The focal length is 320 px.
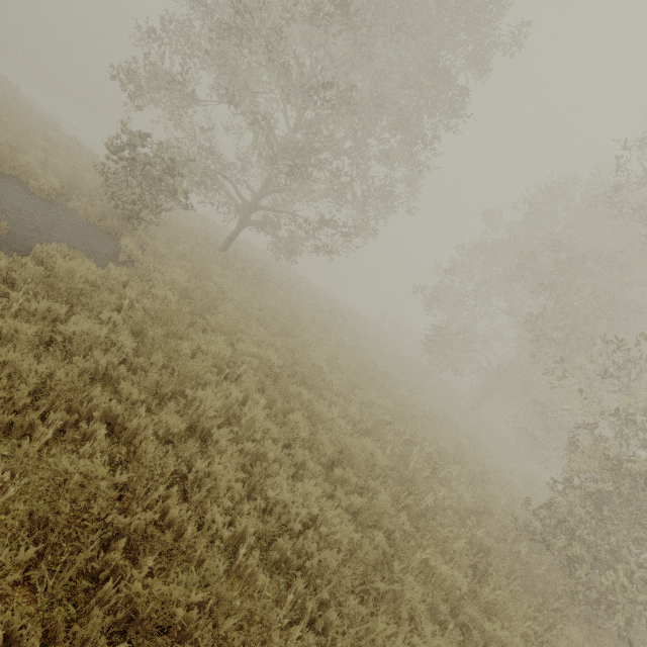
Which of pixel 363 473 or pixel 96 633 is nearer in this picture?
pixel 96 633

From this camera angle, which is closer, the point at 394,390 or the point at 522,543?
the point at 522,543

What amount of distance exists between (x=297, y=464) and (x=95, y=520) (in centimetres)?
313

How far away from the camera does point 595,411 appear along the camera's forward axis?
7.46m

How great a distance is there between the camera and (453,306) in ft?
65.7

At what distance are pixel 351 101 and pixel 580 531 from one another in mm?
12183

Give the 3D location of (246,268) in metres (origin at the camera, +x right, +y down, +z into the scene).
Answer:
(-3.55, -2.53, 14.84)

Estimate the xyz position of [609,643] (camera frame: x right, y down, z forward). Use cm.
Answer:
(558, 625, 632)

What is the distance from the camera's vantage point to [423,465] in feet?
24.1

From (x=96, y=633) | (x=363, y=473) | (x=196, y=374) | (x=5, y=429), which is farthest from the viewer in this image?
(x=363, y=473)

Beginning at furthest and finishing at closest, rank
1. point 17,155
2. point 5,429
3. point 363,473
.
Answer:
point 17,155
point 363,473
point 5,429

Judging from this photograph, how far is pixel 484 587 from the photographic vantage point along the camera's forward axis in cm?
544

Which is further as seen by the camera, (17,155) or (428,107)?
(428,107)

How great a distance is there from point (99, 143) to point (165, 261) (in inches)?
1006

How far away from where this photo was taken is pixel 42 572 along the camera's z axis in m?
2.37

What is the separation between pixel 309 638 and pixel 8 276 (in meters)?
6.45

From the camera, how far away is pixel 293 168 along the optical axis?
11242 mm

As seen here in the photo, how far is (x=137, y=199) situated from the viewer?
1004 centimetres

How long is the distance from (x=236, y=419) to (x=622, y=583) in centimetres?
804

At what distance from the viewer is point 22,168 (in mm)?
9172

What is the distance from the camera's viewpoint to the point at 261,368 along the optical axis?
7.78 meters

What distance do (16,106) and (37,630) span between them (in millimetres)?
22882

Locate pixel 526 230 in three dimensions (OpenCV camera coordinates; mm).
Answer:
(9873, -4506, 15758)
